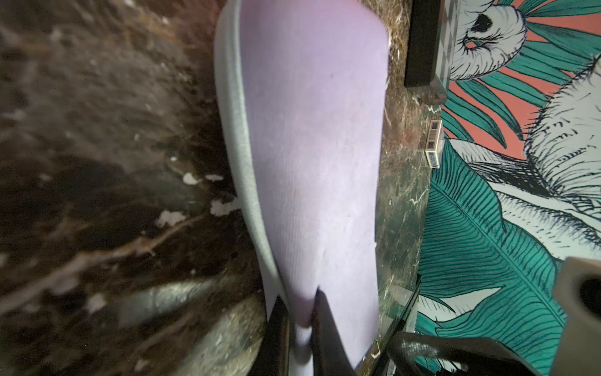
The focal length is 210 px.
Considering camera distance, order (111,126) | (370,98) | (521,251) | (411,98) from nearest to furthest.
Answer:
(111,126), (370,98), (411,98), (521,251)

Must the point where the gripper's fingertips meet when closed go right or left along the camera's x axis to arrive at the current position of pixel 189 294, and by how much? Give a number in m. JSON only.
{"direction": "left", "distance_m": 0.040}

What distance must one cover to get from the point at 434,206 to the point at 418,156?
0.946 feet

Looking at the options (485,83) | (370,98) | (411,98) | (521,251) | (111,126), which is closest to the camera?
(111,126)

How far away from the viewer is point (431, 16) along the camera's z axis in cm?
22.9

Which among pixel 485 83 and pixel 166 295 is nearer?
pixel 166 295

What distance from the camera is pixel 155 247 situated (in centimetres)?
6.8

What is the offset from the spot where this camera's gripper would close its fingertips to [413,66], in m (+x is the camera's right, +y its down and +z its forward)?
(0.136, -0.176, 0.149)

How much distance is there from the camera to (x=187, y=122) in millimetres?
71

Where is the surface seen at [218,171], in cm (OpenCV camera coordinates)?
(-3.0, -0.4, 8.2)

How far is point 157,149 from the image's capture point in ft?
0.21

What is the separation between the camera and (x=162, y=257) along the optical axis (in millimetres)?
70

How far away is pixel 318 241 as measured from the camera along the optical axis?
81mm

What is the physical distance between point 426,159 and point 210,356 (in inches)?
18.65

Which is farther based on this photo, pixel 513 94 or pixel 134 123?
pixel 513 94

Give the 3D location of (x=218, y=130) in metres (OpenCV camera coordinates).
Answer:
(-0.029, -0.019, 0.080)

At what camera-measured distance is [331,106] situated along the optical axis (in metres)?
0.07

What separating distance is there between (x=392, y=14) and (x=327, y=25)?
184mm

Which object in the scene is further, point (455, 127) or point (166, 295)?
point (455, 127)

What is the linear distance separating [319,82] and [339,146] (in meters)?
0.02

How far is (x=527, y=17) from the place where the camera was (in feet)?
1.54

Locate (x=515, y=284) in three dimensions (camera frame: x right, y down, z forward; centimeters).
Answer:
(50.1, 21.6, 47.8)

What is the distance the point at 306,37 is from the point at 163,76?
4.5 centimetres

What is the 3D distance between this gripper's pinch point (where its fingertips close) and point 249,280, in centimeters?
2.4

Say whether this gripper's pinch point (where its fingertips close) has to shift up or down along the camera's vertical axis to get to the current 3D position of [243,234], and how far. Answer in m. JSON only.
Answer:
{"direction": "up", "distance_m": 0.028}

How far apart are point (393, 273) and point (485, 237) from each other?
0.35 meters

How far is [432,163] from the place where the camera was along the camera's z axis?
1.463 ft
